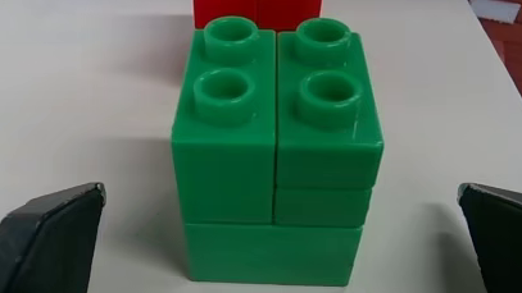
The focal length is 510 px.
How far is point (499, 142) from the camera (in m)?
0.127
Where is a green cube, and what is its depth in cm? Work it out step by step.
Position in the image: (225, 115)
Edges: (175, 120), (275, 120)
Span in the image = 275 - 175 = 100 px
Actual span ~ 1.5 cm
Depth = focal length * actual span / span in the image = 510 * 1.5 / 100 = 7.7 cm
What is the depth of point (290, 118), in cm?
7.8
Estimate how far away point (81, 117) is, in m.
0.128
